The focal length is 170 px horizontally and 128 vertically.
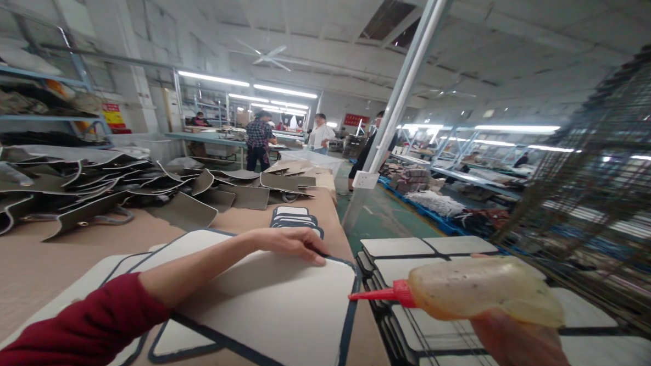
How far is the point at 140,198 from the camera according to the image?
0.754 meters

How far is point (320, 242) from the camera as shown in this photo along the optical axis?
259mm

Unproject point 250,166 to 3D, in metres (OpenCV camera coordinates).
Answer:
(-1.471, -0.417, 3.316)

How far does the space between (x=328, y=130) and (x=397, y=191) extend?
6.816ft

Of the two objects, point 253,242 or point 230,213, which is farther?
point 230,213

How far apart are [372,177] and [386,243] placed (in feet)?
1.438

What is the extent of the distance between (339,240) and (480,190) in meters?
4.442

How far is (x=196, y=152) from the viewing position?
361.3 centimetres

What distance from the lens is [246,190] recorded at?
2.971 ft

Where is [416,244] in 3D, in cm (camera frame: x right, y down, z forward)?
(43.9, 39.4, 84.6)

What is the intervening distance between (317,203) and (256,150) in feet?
7.484

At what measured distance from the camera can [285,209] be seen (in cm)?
78.0

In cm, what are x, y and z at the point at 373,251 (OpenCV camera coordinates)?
(21.0, 39.8, 75.3)

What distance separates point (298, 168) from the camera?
5.340 ft

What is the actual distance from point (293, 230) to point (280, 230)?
0.019m

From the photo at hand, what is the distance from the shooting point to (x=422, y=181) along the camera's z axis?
3.159m

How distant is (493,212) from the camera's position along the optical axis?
90.61 inches

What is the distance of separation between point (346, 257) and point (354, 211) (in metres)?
0.261

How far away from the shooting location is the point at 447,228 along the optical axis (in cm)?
242.0

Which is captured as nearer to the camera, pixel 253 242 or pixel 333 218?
pixel 253 242
